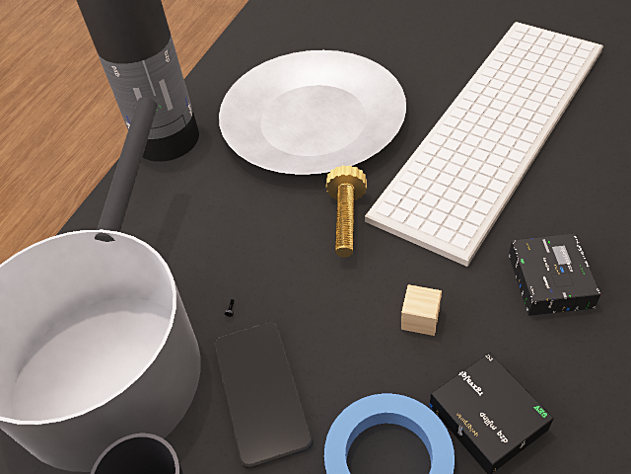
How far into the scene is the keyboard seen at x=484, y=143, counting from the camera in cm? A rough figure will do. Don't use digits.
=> Eighty-two centimetres.
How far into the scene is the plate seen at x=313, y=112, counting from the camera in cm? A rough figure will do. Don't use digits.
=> Ninety centimetres.
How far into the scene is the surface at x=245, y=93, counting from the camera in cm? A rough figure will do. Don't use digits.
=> Ninety-two centimetres.
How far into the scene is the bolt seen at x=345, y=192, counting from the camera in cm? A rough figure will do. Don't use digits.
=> Seventy-seven centimetres.
